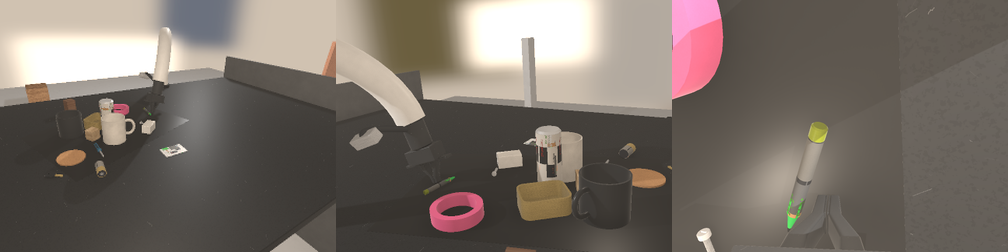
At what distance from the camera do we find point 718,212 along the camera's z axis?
0.233 meters

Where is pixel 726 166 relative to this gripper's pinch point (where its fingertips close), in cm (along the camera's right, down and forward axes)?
(-7.9, -2.2, 2.6)

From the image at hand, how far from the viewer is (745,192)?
0.211 metres

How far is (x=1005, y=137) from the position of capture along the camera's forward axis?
0.435 feet

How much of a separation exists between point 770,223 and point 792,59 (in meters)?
0.134

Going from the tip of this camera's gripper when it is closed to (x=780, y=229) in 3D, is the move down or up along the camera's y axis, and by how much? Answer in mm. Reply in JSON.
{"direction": "down", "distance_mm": 29}

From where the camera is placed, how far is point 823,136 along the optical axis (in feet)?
0.517

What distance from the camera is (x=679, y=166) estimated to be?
0.226 m

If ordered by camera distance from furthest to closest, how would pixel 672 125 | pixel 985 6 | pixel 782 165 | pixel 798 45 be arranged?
pixel 672 125, pixel 782 165, pixel 798 45, pixel 985 6

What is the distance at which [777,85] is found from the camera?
164 millimetres

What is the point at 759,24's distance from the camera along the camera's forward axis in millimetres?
152

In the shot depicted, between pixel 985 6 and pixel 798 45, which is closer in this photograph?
pixel 985 6

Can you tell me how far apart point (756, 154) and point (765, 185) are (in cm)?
2.6

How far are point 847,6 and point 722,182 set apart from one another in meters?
0.165

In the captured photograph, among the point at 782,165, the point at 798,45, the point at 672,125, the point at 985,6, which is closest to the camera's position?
the point at 985,6

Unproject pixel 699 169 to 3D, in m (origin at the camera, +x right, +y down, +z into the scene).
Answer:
(-0.114, 0.035, 0.219)

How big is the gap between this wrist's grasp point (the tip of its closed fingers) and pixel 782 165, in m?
0.042

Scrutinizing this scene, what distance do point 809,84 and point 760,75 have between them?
0.109 ft

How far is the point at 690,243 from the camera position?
266mm

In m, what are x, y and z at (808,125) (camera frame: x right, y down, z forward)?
(-0.020, 0.000, 0.168)

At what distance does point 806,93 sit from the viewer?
0.523 ft

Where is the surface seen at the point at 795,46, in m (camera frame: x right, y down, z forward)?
(-0.025, -0.044, 0.150)

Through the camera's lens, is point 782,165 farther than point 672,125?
No

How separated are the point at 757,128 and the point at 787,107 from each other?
0.100 feet

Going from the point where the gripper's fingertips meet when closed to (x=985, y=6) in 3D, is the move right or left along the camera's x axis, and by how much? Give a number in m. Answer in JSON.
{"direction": "right", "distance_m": 0.070}

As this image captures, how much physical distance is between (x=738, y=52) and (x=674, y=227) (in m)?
0.204

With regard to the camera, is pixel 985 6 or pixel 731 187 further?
pixel 731 187
